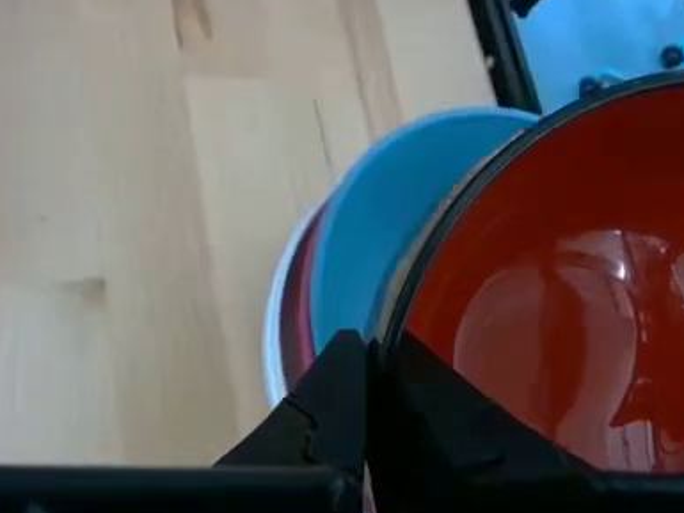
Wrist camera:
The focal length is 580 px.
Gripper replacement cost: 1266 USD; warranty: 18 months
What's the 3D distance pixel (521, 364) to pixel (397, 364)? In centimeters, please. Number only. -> 5.3
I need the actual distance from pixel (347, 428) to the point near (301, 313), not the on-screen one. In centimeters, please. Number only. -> 11.0
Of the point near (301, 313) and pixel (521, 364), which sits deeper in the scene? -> point near (301, 313)
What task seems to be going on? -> Stacking or unstacking bowls
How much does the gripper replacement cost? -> The gripper replacement costs 1266 USD.
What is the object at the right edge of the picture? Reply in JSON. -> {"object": "red bowl with a dark rim"}
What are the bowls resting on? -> The bowls are resting on a light wooden surface.
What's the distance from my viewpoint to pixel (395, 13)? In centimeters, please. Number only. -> 35.1
